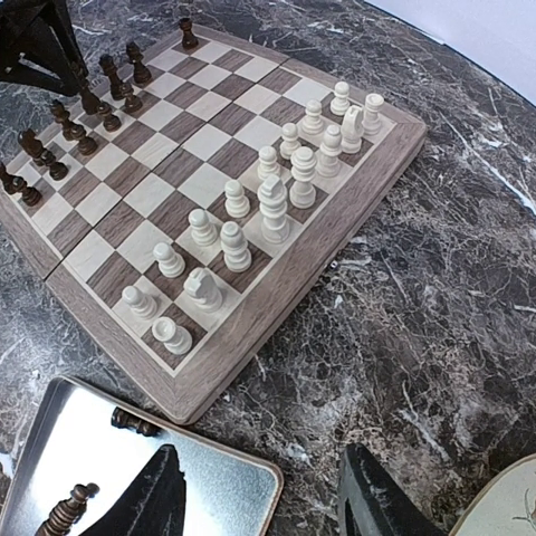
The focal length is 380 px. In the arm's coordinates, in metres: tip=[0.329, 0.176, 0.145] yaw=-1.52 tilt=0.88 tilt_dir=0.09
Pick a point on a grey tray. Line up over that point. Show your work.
Grey tray: at (73, 447)
Going straight down, the gripper lands at: (273, 447)
Offset right in the image ≈ -0.136 m
Offset up in the image ≈ -0.009 m
Image right, in the arm's axes = (cos(yaw), sin(yaw)) = (cos(-1.52), sin(-1.52)) = (0.051, -0.999)
Image up, in the arm's axes = (-sin(yaw), cos(yaw)) = (0.999, 0.051)
Move = offset right * image right + offset up * image up = -0.136 * (0.051, -0.999) + (-0.009) * (0.999, 0.051) = (-0.016, 0.135) m
New position = tip + move = (0.329, 0.176) + (-0.016, 0.135) = (0.313, 0.311) m
Length of the move = sqrt((-0.016)^2 + 0.135^2) = 0.136 m
Lined up already (within 0.02 m)? 0.136 >= 0.02, so no
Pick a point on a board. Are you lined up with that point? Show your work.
Board: at (219, 101)
Going straight down, the gripper lands at: (273, 447)
Offset right in the image ≈ -0.040 m
Offset up in the image ≈ 0.264 m
Image right, in the arm's axes = (cos(yaw), sin(yaw)) = (cos(-1.52), sin(-1.52)) = (0.051, -0.999)
Image up, in the arm's axes = (-sin(yaw), cos(yaw)) = (0.999, 0.051)
Move = offset right * image right + offset up * image up = -0.040 * (0.051, -0.999) + 0.264 * (0.999, 0.051) = (0.262, 0.053) m
New position = tip + move = (0.329, 0.176) + (0.262, 0.053) = (0.591, 0.229) m
Length of the move = sqrt(0.262^2 + 0.053^2) = 0.267 m
Lined up (within 0.02 m)? 0.267 >= 0.02, so no
